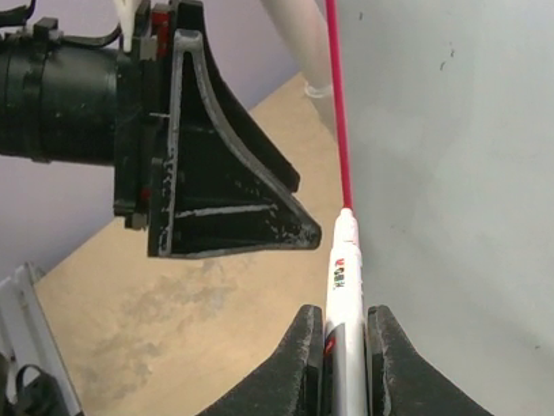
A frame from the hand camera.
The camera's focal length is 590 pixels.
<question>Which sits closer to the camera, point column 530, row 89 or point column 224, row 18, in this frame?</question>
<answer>Point column 530, row 89</answer>
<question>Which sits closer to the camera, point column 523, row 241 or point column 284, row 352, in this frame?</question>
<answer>Point column 284, row 352</answer>
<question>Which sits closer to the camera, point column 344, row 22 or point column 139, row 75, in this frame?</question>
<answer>Point column 139, row 75</answer>
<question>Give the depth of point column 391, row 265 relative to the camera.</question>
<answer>13.4 inches</answer>
